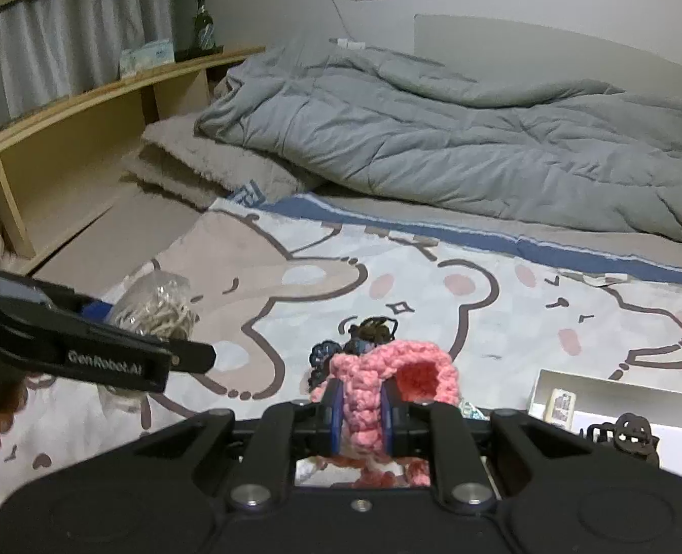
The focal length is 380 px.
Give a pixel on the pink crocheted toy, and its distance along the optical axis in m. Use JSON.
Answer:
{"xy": [362, 401], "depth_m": 0.120}

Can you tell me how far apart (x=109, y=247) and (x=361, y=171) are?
540 millimetres

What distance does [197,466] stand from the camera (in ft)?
0.20

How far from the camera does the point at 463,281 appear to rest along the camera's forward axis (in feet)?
1.62

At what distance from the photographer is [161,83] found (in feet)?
3.43

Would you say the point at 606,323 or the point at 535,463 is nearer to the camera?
the point at 535,463

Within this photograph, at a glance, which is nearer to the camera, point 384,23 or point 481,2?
point 481,2

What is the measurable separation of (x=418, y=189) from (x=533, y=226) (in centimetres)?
23.5

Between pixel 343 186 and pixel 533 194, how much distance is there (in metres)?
0.41

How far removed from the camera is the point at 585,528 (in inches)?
1.49

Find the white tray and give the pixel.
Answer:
(651,387)

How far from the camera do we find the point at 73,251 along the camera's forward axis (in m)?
0.67

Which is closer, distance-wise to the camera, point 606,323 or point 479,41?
point 606,323

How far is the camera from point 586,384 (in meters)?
0.29

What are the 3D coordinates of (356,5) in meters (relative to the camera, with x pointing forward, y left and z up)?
(1.014, -0.036, 0.897)

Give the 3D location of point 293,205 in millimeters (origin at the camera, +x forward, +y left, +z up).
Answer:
(675, 86, 130)

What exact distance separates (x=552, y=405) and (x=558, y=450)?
0.25 meters

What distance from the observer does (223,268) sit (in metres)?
0.57

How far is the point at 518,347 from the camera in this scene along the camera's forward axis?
393mm
